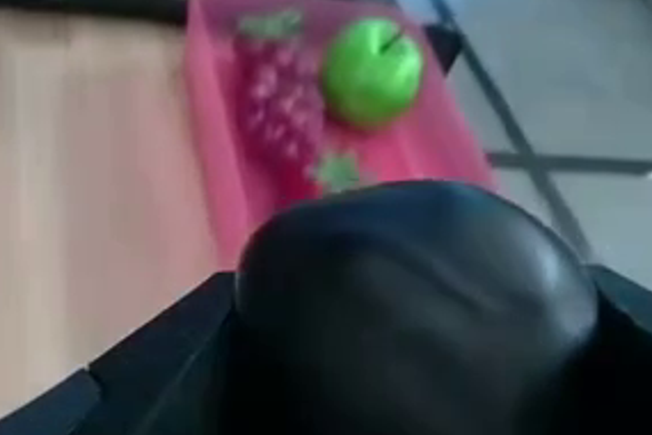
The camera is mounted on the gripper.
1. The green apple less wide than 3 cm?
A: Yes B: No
B
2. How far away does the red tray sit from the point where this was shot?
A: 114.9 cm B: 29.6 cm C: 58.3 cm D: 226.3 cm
C
